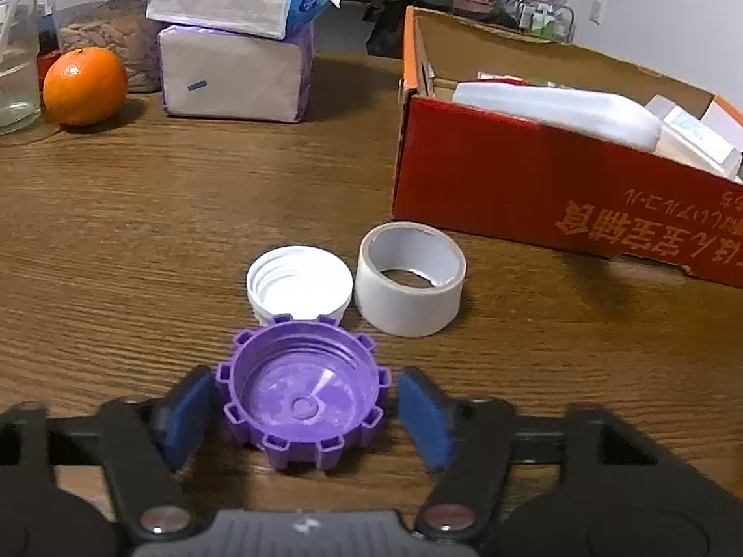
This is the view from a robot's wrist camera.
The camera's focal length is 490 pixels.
A grasp on the purple cap at (302, 399) requires a jaw opening of about 2.0 inches.
distance from the tabletop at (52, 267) to the red cardboard box at (570, 189) is roughly 10.1 inches
Measured from the camera, the red cardboard box is 8.4 inches away.
In this photo, of the tabletop and the purple cap at (302, 399), the one closer to the camera is the purple cap.
The white cap at (299, 282) appears at a camera distance of 7.5 inches.
